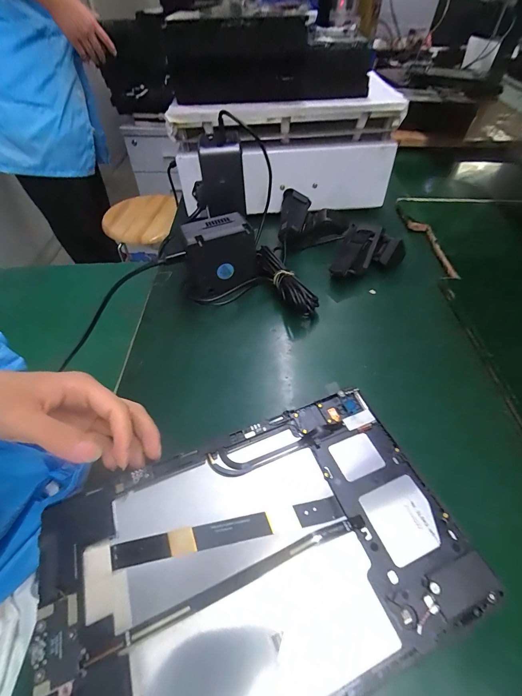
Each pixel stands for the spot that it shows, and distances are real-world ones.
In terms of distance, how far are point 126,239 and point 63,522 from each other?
38.38 inches

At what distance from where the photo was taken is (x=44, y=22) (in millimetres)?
781

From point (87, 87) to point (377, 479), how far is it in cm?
136.0

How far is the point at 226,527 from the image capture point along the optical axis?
0.654ft

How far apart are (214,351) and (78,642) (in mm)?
275

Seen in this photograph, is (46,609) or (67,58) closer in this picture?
(46,609)

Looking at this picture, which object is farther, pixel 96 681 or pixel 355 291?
pixel 355 291

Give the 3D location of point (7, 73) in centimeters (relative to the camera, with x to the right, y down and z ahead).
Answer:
(-64.6, -70.0, 80.9)

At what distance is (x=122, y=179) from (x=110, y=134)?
0.184 m

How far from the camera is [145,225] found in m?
1.036

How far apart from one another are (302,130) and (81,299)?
663 millimetres

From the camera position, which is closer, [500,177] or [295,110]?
[295,110]

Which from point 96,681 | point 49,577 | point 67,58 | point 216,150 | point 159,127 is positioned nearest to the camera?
point 96,681

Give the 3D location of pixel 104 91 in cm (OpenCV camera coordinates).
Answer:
(-63.0, -103.2, 127.5)

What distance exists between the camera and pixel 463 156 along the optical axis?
657 millimetres

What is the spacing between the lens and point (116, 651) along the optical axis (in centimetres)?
16.3

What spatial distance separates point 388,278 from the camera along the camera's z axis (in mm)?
382

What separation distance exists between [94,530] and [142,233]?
980 millimetres

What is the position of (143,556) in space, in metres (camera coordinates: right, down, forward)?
(-0.071, 0.126, 0.191)

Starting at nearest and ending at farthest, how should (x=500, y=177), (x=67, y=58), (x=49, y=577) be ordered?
1. (x=49, y=577)
2. (x=500, y=177)
3. (x=67, y=58)

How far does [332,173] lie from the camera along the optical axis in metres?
0.436

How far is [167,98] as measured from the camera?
1.208 metres

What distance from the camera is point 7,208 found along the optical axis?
4.322 feet
